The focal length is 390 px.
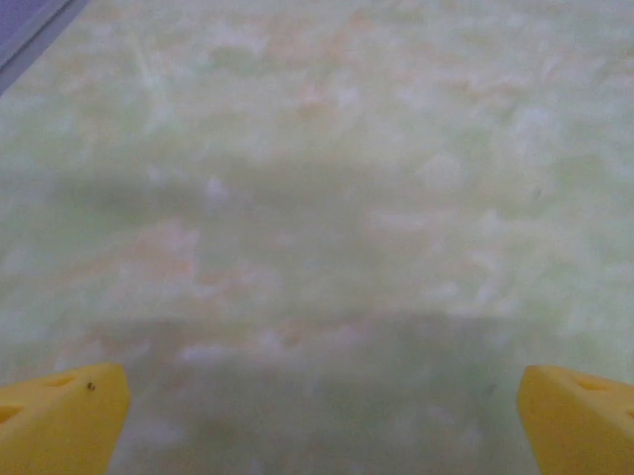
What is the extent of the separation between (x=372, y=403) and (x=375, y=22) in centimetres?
22.8

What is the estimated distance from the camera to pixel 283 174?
173mm

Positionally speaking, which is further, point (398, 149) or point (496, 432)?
point (398, 149)

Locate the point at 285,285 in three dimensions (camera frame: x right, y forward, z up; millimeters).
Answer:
(-11, 142, -17)

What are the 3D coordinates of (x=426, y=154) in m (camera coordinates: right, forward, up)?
(0.050, 0.180, 0.038)

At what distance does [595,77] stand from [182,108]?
0.731 feet

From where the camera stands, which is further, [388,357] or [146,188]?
[146,188]

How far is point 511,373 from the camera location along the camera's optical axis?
0.124 metres

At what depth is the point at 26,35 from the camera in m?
0.274

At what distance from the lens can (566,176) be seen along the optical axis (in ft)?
0.563

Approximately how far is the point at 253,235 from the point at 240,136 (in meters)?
0.058

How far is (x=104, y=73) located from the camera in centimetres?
21.7

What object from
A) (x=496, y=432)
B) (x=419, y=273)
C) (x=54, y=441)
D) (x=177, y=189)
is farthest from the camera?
(x=177, y=189)

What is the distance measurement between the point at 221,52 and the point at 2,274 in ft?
0.525

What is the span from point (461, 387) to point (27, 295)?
6.01 inches

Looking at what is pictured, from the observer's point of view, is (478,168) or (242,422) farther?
(478,168)

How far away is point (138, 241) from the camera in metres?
0.153

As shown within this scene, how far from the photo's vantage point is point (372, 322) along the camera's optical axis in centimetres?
13.4

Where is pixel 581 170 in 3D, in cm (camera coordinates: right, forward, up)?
(11.8, 17.4, 3.0)

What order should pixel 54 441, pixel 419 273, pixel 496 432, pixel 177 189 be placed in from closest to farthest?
1. pixel 54 441
2. pixel 496 432
3. pixel 419 273
4. pixel 177 189

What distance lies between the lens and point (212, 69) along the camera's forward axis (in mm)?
219

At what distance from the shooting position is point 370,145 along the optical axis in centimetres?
18.3

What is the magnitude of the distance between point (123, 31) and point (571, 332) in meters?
0.285
